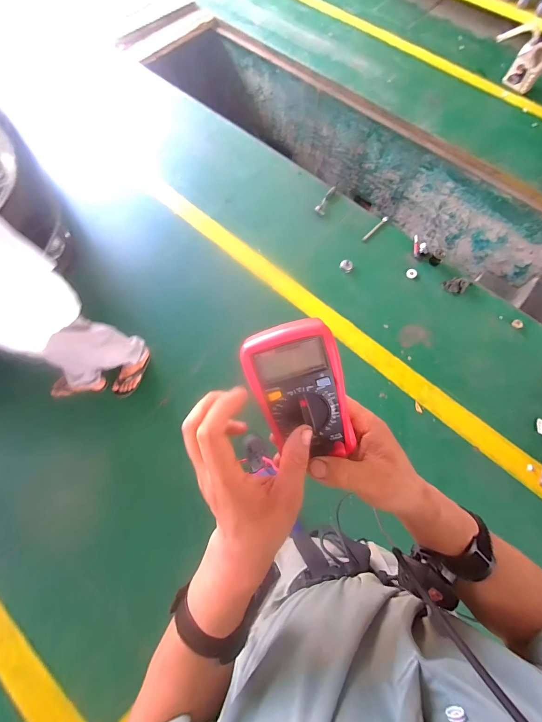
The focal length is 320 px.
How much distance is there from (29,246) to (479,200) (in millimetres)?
2618

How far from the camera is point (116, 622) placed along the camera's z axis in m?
1.290

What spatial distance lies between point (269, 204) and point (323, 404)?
1946 mm

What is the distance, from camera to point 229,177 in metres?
2.028

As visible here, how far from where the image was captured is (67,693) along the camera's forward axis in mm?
1169

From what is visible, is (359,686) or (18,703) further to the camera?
(18,703)

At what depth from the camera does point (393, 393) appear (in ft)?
5.066

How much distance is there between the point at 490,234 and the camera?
2322 millimetres

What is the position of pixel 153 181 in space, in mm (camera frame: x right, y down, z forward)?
(-716, -1099, 1950)

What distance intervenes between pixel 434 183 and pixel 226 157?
1.526m

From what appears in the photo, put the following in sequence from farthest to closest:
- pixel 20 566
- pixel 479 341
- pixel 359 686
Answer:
1. pixel 479 341
2. pixel 20 566
3. pixel 359 686

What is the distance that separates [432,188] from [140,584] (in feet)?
10.003

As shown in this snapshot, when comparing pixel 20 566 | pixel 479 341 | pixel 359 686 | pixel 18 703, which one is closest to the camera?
pixel 359 686

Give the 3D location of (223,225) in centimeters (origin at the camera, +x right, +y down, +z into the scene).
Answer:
(-28.8, -83.3, 195.5)

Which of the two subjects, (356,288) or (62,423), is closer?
(62,423)

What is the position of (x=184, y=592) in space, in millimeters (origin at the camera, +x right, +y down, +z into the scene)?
(-82, 221, 303)

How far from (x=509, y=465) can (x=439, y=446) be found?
0.979 ft

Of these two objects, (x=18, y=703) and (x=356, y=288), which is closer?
(x=18, y=703)

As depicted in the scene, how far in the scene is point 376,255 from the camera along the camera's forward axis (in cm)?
179.5

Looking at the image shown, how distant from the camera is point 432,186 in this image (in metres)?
2.380

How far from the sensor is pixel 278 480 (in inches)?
10.18

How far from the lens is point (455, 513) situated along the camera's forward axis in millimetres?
314

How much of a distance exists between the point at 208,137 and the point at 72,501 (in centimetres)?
229.0
